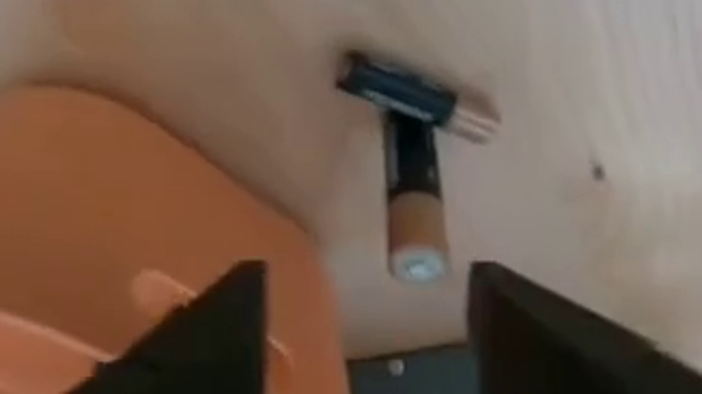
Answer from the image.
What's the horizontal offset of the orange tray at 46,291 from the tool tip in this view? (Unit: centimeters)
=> Close to 6.5 centimeters left.
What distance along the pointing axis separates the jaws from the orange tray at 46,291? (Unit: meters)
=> The orange tray at 46,291: 0.030 meters.
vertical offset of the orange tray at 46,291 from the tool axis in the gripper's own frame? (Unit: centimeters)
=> It's 2.0 centimeters down.
